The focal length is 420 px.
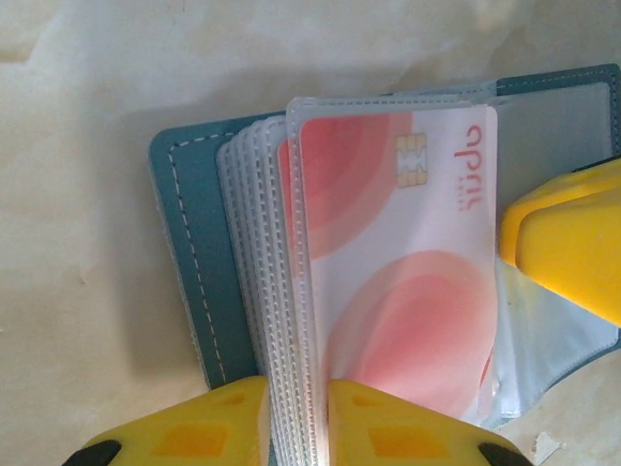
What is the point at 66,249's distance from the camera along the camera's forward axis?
0.077 metres

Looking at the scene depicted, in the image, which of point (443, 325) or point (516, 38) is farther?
point (516, 38)

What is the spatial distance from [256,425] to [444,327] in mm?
55

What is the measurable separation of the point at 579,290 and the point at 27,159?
11.3 centimetres

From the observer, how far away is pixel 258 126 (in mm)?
79

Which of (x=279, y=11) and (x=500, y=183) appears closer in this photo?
(x=279, y=11)

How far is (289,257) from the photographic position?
8.3cm

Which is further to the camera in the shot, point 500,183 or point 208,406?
point 500,183

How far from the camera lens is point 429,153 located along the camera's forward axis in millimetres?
95

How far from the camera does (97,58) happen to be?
0.254ft

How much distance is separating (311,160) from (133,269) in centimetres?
4.1

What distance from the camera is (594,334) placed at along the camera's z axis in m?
0.153

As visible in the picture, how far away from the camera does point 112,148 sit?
0.262 ft

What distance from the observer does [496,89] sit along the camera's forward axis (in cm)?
12.5

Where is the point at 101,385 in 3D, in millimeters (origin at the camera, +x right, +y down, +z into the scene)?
(-42, 30, 81)

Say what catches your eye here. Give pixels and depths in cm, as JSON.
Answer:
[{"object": "pink card", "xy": [398, 254], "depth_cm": 9.4}]

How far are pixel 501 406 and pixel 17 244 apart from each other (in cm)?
13.2

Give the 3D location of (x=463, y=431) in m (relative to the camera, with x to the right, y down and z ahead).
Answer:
(0.024, 0.032, 0.067)
